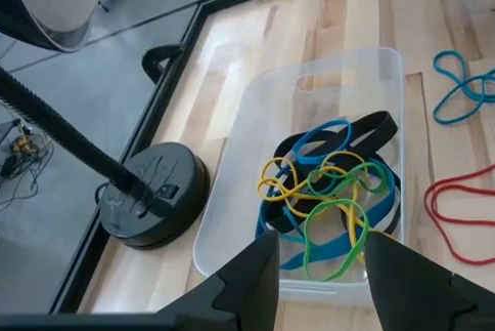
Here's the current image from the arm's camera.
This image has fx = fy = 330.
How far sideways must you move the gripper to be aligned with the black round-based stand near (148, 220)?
0.158 m left or so.
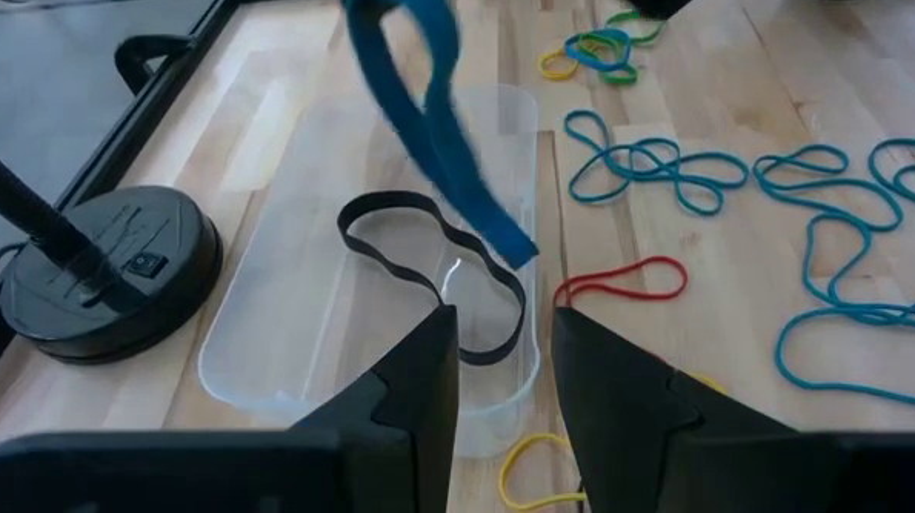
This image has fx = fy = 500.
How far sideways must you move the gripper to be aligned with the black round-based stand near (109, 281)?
0.225 m left or so.
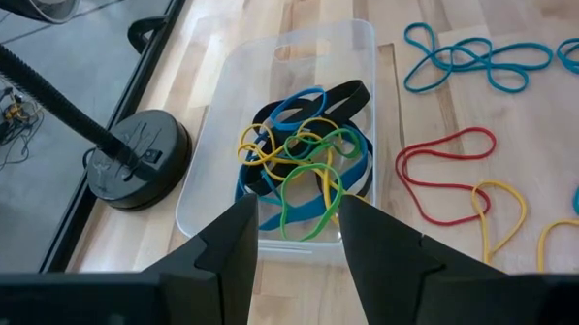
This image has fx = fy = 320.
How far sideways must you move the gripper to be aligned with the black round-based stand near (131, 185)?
0.160 m left or so.
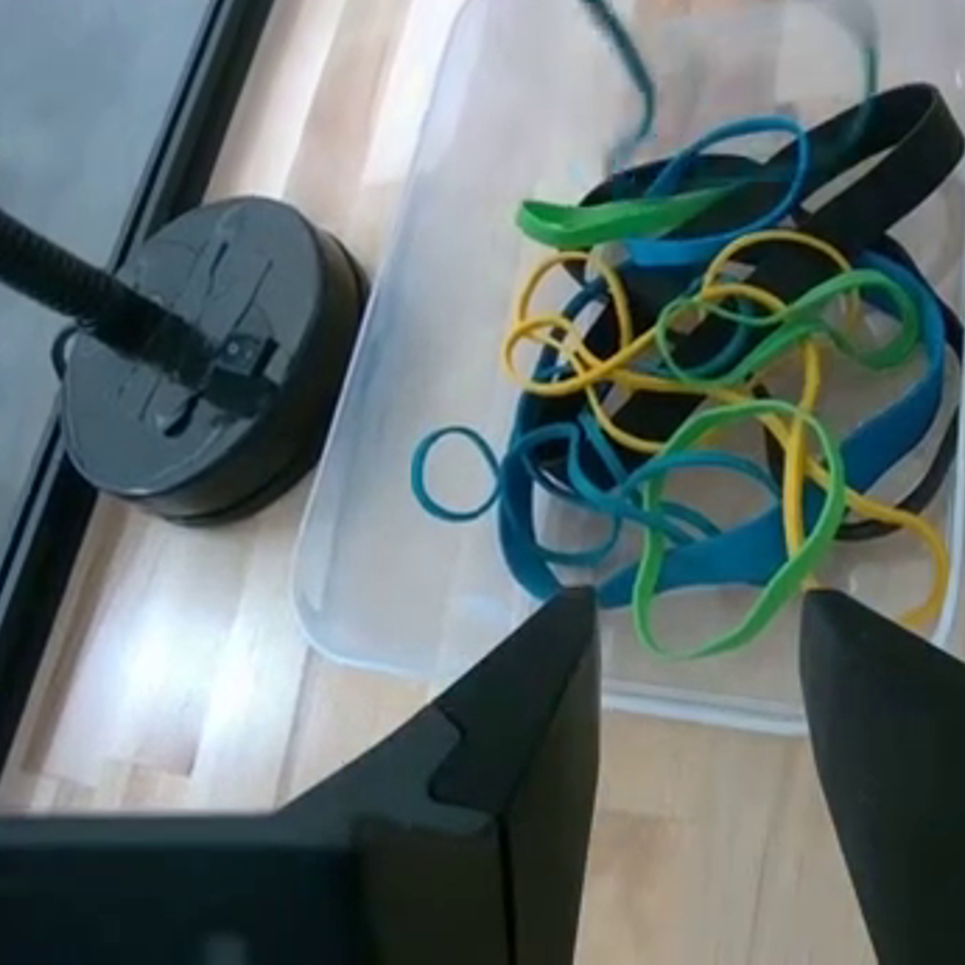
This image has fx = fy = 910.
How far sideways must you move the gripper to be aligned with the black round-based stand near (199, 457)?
0.153 m left or so.
